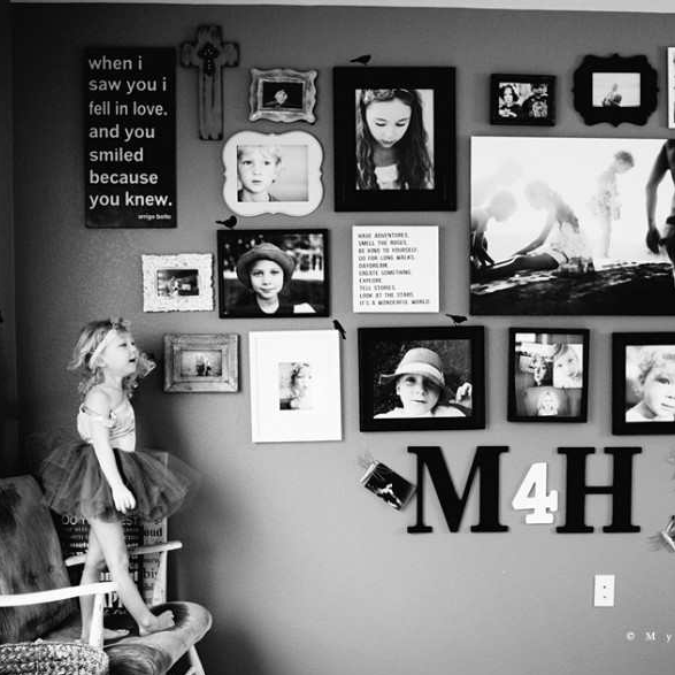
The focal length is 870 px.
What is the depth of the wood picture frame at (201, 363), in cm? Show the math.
Endpoints: (162, 363), (239, 363)
Physical size ≈ 25.8 cm
Size in the image = 239 - 162 = 77 px
Depth = focal length × physical size / size in the image = 870 × 25.8 / 77 = 291.5 cm
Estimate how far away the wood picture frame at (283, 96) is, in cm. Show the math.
Endpoints: (249, 96), (316, 96)
Physical size ≈ 22.2 cm
Size in the image = 316 - 249 = 67 px
Depth = focal length × physical size / size in the image = 870 × 22.2 / 67 = 288.3 cm
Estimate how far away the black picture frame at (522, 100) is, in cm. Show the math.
Endpoints: (489, 100), (556, 100)
Physical size ≈ 22.4 cm
Size in the image = 556 - 489 = 67 px
Depth = focal length × physical size / size in the image = 870 × 22.4 / 67 = 290.9 cm
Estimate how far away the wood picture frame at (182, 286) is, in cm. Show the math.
Endpoints: (142, 282), (213, 282)
Physical size ≈ 24.0 cm
Size in the image = 213 - 142 = 71 px
Depth = focal length × physical size / size in the image = 870 × 24.0 / 71 = 294.1 cm
